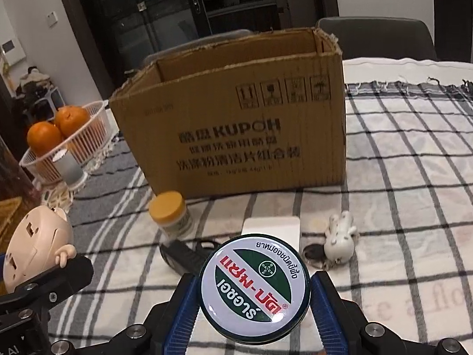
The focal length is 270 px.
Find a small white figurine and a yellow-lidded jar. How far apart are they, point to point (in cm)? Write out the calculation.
Small white figurine: at (341, 232), depth ≈ 22.3 cm
Yellow-lidded jar: at (170, 214), depth ≈ 26.5 cm
Offset in the image plane ≈ 16.0 cm
Depth offset = 26.5 − 22.3 = 4.2 cm
Total distance = √(offset in the image plane² + depth offset²) = √(16.0² + 4.2²) = 16.5 cm
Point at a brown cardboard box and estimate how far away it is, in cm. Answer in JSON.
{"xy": [250, 113], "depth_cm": 23.4}
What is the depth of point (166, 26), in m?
1.298
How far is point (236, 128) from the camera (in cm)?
24.8
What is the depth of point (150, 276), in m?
0.262
